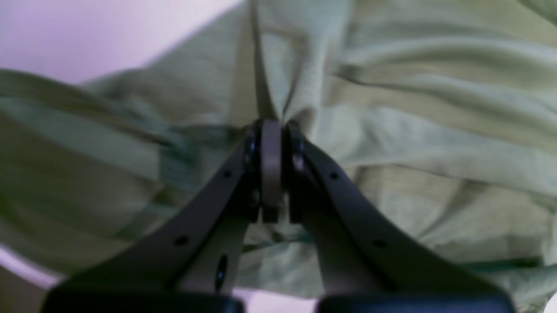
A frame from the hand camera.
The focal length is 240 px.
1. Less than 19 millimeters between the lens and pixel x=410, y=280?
No
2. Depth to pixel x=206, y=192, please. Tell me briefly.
The depth is 75 millimeters.
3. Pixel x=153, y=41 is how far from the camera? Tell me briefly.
Looks like 145 millimeters.
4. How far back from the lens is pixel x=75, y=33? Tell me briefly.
The camera is 143 millimeters from pixel x=75, y=33.
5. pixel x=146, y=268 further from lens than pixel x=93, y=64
No
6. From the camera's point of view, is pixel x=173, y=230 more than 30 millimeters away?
Yes
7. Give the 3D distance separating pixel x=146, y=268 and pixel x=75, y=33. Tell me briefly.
About 167 millimeters, straight-line.
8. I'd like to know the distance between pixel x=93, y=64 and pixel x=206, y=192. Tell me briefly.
It comes to 131 millimeters.
